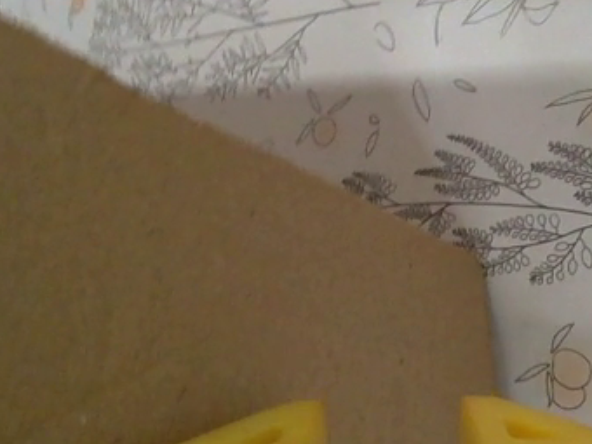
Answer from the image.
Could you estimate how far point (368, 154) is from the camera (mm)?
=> 195 mm
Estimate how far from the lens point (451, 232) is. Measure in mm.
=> 174 mm
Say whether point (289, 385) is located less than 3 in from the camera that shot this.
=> Nope
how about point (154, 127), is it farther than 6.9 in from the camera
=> Nope
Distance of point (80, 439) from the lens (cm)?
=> 7.8 cm
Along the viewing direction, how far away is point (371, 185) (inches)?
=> 7.6 in
